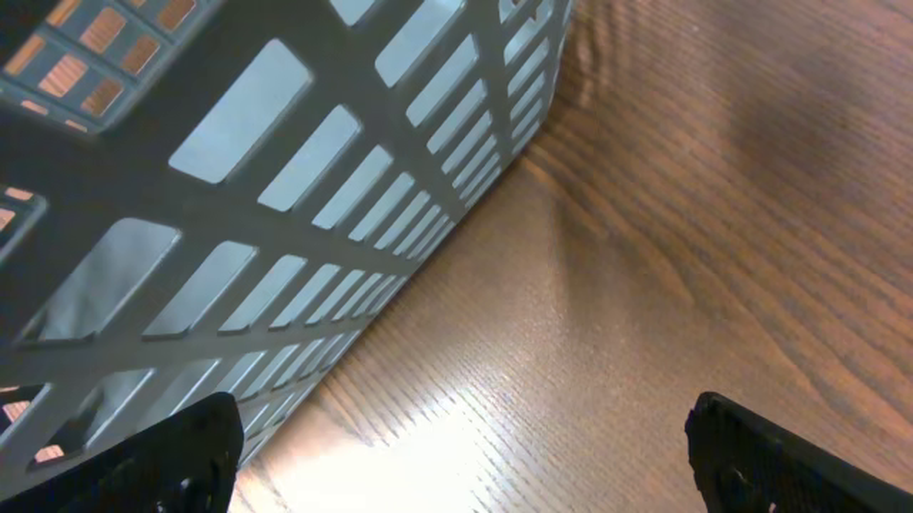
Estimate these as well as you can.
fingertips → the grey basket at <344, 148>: 64 mm
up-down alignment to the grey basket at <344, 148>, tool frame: 48 mm up
